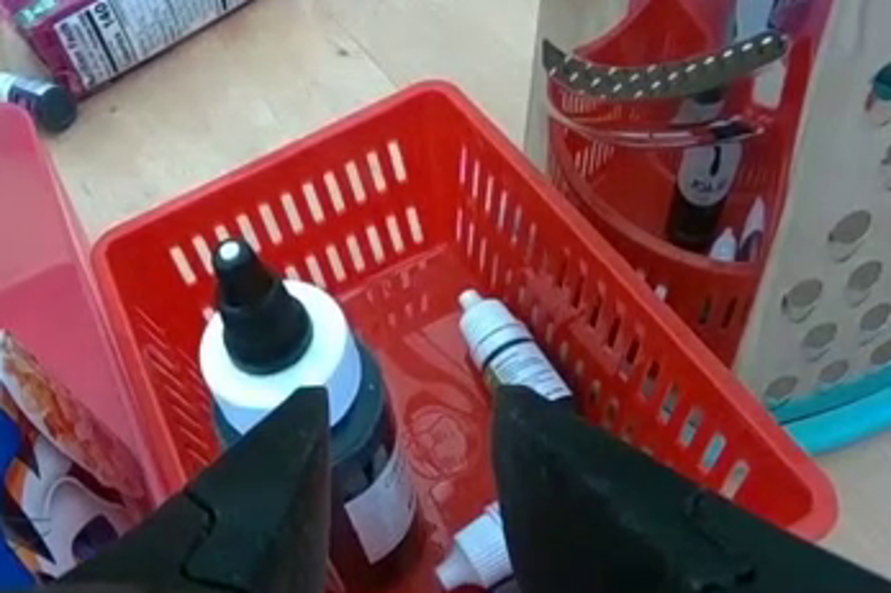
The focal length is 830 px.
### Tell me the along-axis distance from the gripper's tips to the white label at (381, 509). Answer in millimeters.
50 mm.

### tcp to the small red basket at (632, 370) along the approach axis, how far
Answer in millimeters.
71 mm.

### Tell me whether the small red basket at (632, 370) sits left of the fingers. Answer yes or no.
No.

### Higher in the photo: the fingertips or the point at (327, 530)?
The fingertips.

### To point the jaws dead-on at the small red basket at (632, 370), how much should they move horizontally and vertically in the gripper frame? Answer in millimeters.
59 mm to the right, then 30 mm down.

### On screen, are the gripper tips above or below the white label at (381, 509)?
Above.

